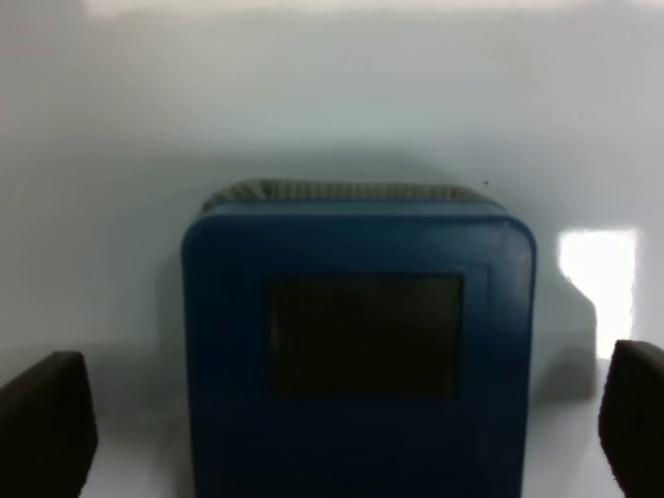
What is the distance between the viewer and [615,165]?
123mm

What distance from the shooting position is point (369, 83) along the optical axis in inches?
4.72

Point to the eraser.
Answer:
(358, 354)

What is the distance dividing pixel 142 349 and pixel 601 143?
0.098 metres

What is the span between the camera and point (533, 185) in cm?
12.4

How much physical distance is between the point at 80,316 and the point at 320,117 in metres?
0.061

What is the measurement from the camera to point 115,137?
0.397ft

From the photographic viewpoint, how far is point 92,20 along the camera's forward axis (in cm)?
11.8

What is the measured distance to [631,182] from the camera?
0.405 feet

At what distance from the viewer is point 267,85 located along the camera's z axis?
0.119 m

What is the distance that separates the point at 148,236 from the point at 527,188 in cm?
7.4

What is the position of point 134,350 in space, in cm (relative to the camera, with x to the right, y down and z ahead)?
(-4.0, 2.0, 12.6)

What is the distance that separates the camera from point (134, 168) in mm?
121

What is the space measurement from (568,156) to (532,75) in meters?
0.017

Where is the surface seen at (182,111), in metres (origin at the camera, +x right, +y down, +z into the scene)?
(-0.029, -0.026, 0.120)
